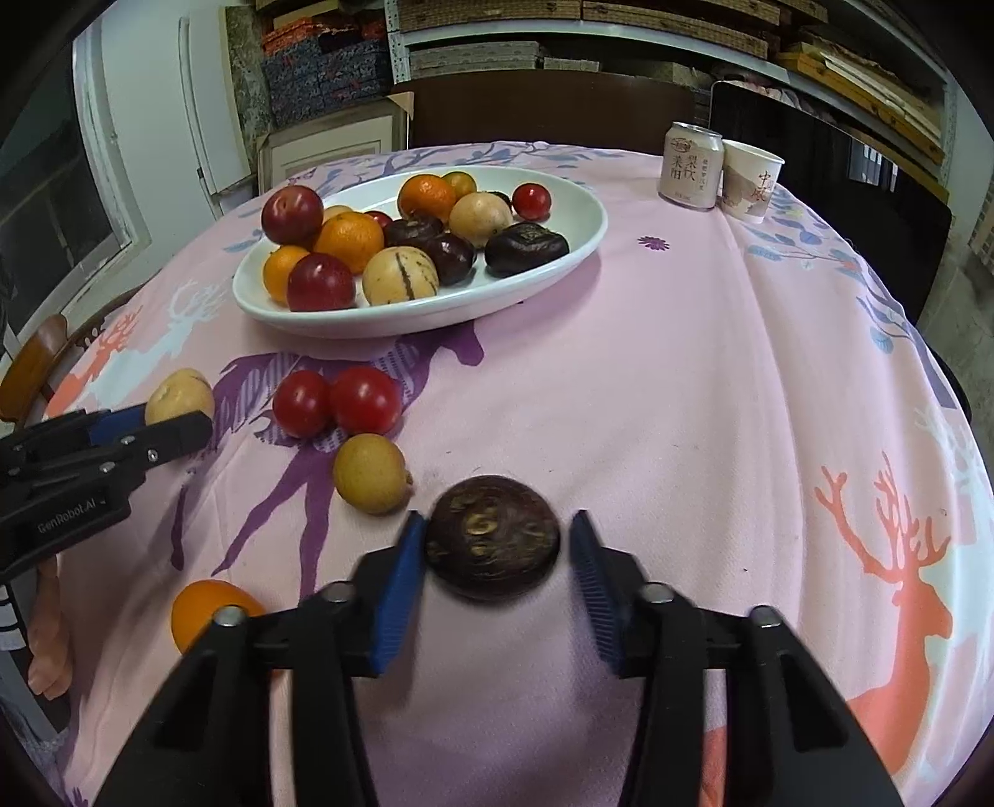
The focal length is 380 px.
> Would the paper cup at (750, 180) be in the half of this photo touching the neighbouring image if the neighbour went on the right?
Yes
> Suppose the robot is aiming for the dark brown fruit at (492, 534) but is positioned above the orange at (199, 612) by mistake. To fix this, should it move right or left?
Right
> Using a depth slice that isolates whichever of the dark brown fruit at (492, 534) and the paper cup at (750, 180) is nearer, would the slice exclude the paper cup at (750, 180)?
Yes
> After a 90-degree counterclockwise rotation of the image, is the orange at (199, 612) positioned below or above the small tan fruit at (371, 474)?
Below
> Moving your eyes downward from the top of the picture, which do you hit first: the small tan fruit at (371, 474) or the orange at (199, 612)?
The small tan fruit
